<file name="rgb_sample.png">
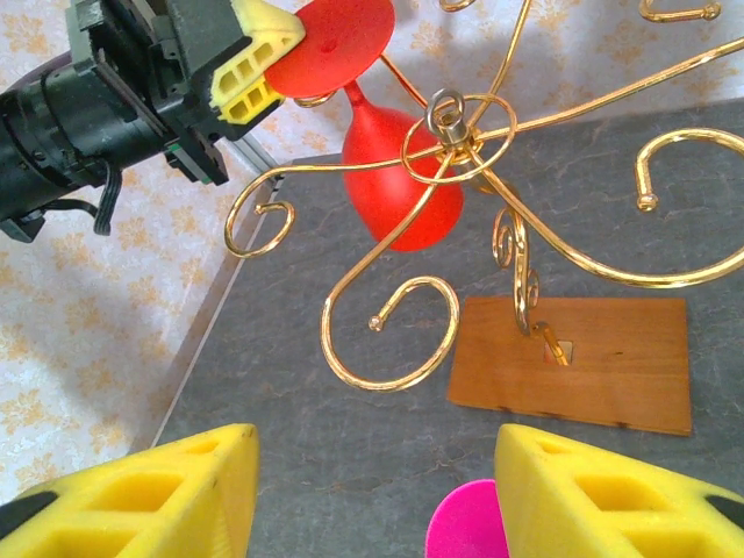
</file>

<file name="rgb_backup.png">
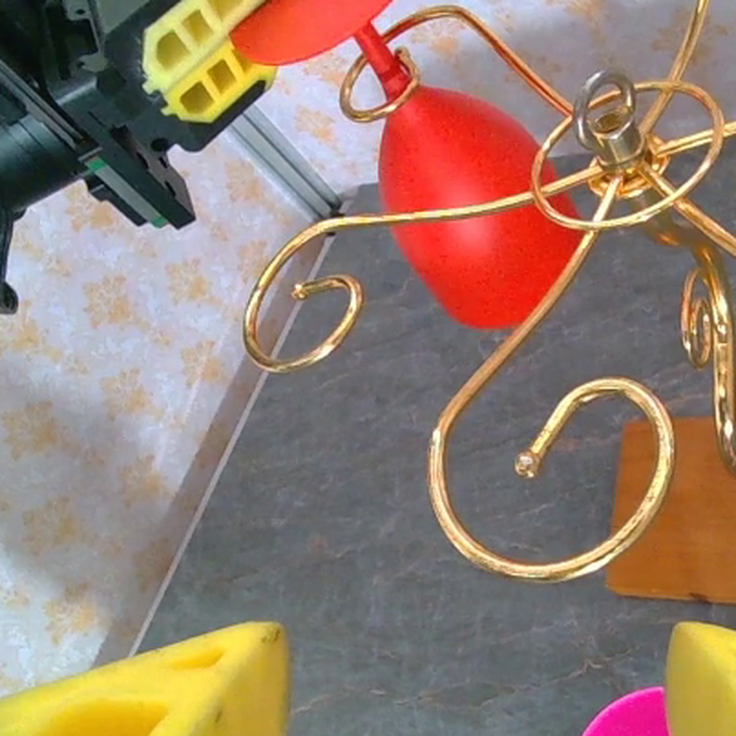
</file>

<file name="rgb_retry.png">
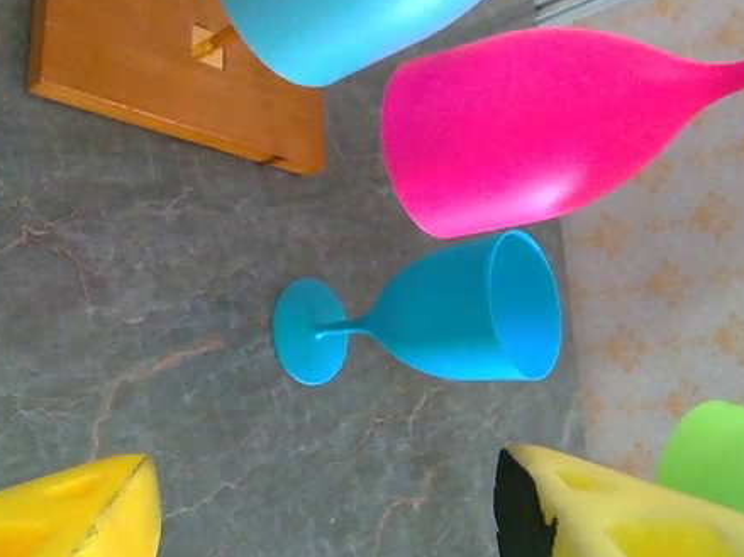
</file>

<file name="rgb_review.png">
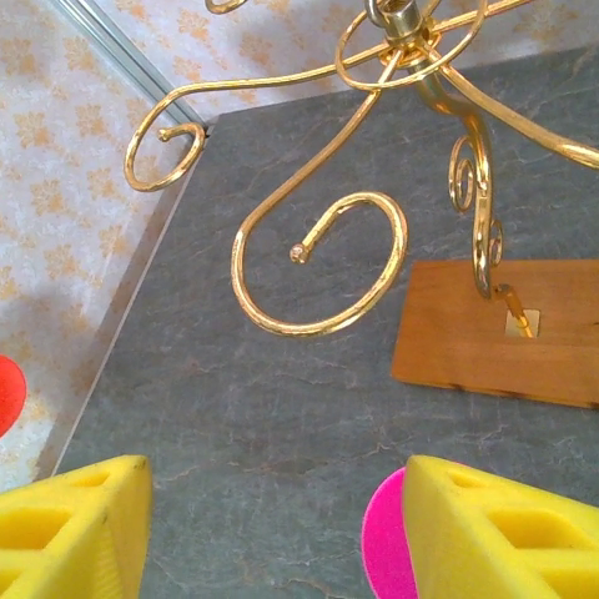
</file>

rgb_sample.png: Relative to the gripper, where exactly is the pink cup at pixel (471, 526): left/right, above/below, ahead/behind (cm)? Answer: 6.3 cm to the right; 21.0 cm down; 12.9 cm forward
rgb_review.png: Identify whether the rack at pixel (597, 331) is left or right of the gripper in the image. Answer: right
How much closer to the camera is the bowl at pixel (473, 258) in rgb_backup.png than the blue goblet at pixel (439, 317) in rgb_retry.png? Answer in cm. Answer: 6.0 cm
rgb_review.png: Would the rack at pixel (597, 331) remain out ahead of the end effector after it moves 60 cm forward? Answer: nope
